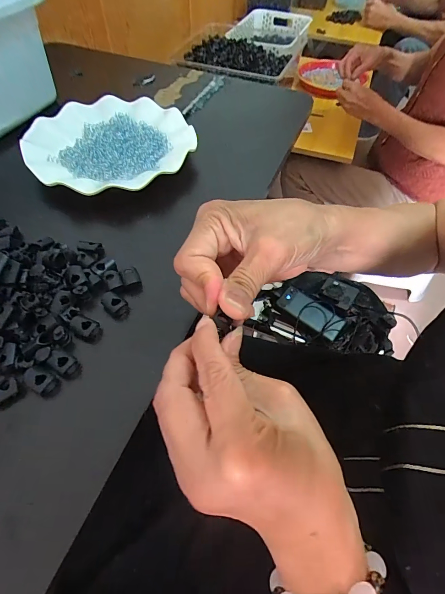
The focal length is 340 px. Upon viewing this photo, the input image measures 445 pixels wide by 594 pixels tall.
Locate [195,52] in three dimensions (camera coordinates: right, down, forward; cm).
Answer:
(-7.0, -62.8, 86.4)

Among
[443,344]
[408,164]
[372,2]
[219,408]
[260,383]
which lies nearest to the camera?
[219,408]

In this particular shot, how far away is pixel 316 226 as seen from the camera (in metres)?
0.22

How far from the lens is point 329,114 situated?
0.94 meters

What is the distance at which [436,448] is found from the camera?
0.631 ft

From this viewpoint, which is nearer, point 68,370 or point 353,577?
point 353,577

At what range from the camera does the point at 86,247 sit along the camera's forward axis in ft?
1.00

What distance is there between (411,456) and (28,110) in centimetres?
58.4

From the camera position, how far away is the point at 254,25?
3.500 feet

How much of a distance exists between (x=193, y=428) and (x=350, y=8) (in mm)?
1836

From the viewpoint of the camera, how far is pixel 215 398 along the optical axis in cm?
15.5

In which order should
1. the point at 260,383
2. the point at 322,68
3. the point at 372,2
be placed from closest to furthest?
the point at 260,383 → the point at 322,68 → the point at 372,2

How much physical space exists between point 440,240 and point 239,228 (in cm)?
23.6

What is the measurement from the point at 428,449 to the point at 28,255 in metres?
0.34

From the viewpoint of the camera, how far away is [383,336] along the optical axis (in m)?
0.72

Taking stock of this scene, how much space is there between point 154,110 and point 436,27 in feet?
4.24

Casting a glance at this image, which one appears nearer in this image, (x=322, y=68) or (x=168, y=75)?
(x=168, y=75)

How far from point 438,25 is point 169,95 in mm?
1226

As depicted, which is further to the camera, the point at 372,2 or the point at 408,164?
the point at 372,2

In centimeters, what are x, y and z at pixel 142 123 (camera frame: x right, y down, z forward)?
(-9.9, -21.2, 41.2)

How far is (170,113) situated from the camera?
42.0cm

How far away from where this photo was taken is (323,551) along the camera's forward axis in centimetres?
16.3

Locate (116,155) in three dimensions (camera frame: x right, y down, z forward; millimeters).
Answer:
(-120, -160, 378)
